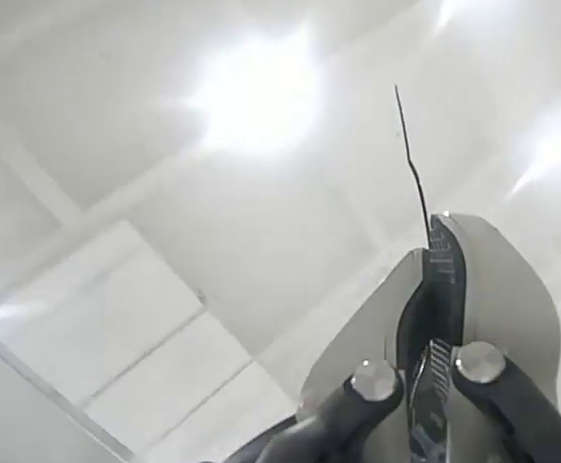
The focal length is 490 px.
the surface at <276, 78> depth (metres): 3.31
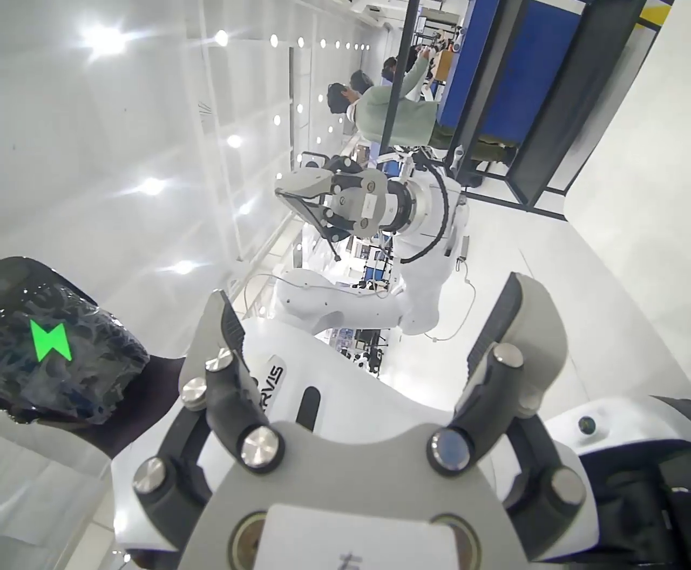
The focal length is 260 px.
the surface at <332, 372> depth (metres): 0.34
